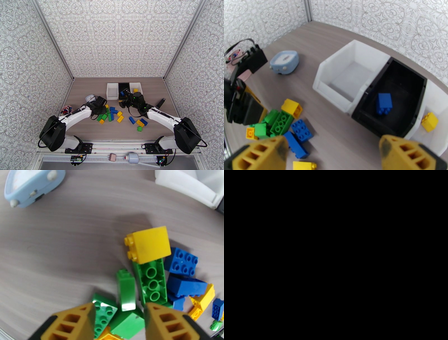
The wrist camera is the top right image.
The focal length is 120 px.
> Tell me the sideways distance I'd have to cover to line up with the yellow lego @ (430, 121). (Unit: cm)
Right 23.5 cm
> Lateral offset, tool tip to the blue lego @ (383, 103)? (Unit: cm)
Right 10.8 cm
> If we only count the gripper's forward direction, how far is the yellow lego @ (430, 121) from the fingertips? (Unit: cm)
8.0 cm
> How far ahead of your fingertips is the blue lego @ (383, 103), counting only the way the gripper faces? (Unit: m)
0.143 m
